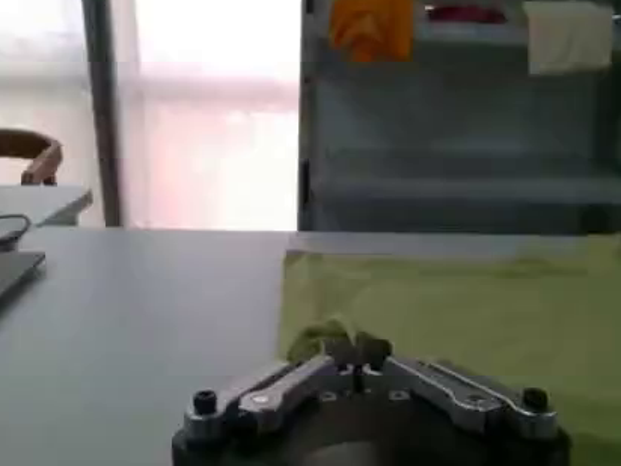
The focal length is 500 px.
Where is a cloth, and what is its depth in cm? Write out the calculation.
Location: (568, 24)
Edges: (529, 38), (612, 38)
Size in pixels = 612 − 529 = 83 px
Actual size ≈ 19.3 cm
Distance from the camera = focal length × actual size / size in pixels = 500 × 19.3 / 83 = 116.3 cm
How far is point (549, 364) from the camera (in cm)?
38.0
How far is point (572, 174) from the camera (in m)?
1.352
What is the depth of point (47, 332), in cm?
40.0
